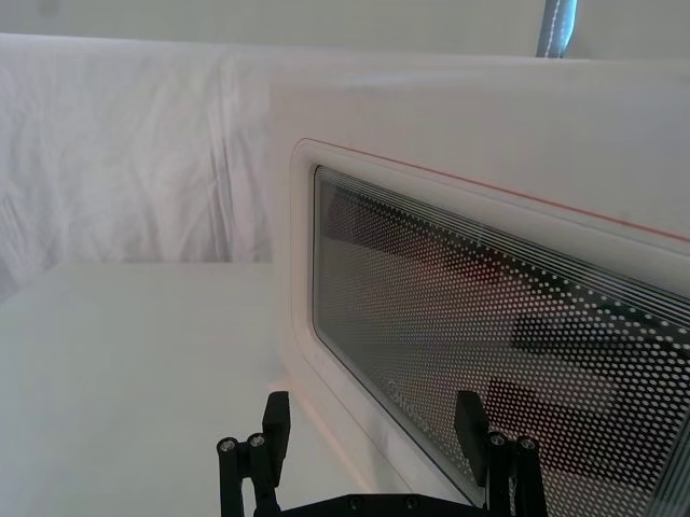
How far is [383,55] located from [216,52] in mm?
237

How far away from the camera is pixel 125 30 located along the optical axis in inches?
31.46

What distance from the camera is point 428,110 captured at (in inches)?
6.68

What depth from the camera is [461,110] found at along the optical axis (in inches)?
6.11

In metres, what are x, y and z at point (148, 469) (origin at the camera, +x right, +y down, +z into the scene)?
(-0.138, 0.145, 0.292)

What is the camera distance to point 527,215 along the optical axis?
140 millimetres

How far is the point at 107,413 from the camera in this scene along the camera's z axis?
0.338m

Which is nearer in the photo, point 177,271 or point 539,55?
point 177,271

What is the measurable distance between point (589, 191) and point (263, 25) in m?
0.862

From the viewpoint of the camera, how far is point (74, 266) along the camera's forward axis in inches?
23.08

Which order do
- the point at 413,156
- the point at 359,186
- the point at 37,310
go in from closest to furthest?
the point at 413,156 < the point at 359,186 < the point at 37,310

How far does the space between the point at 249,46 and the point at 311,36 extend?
28.1 cm

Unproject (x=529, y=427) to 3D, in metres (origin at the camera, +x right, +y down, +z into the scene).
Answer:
(0.075, 0.069, 0.175)

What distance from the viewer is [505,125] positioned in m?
0.140

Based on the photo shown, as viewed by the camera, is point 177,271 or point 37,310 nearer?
point 37,310

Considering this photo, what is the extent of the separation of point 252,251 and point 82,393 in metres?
0.355

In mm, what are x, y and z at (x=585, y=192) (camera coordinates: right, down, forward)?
(67, -19, 120)

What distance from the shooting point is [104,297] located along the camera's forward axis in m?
0.510

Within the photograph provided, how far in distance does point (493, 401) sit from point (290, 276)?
187 mm

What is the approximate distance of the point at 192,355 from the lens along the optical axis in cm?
41.2

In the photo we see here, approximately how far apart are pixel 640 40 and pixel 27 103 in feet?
3.642

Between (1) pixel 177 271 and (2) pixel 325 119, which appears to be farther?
(1) pixel 177 271

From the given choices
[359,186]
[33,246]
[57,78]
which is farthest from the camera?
[33,246]
